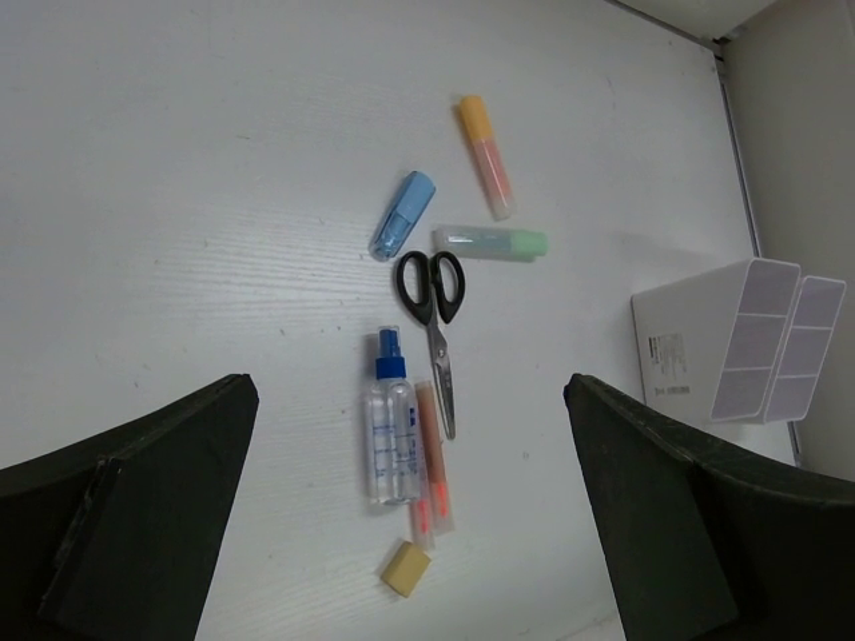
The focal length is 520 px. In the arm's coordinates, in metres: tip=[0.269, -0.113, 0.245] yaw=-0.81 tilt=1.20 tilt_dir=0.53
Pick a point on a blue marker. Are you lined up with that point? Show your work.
Blue marker: at (417, 190)
Where the gripper would land, going straight down: (244, 427)
Error right in the picture ≈ 0.120 m
Error up in the picture ≈ 0.197 m
Picture right, in the arm's axes = (cos(yaw), sin(yaw)) = (cos(-0.81), sin(-0.81)) = (0.689, -0.724)
Picture up, in the arm's axes = (-sin(yaw), cos(yaw)) = (0.724, 0.689)
Move = error right × picture right + error up × picture up = 0.120 × (0.689, -0.724) + 0.197 × (0.724, 0.689) = (0.225, 0.049) m
New position = tip + move = (0.269, -0.113) + (0.225, 0.049) = (0.494, -0.064) m
Distance to move = √(0.225² + 0.049²) = 0.230 m
Lined up (within 0.02 m)? 0.230 ≥ 0.02, so no
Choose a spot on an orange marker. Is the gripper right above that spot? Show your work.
Orange marker: at (441, 501)
Where the gripper would land, going straight down: (244, 427)
Error right in the picture ≈ 0.153 m
Error up in the picture ≈ -0.053 m
Picture right, in the arm's axes = (cos(yaw), sin(yaw)) = (cos(-0.81), sin(-0.81)) = (0.689, -0.724)
Picture up, in the arm's axes = (-sin(yaw), cos(yaw)) = (0.724, 0.689)
Move = error right × picture right + error up × picture up = 0.153 × (0.689, -0.724) + (-0.053) × (0.724, 0.689) = (0.067, -0.147) m
New position = tip + move = (0.269, -0.113) + (0.067, -0.147) = (0.336, -0.260) m
Distance to move = √(0.067² + (-0.147)²) = 0.162 m
Lined up (within 0.02 m)? 0.162 ≥ 0.02, so no
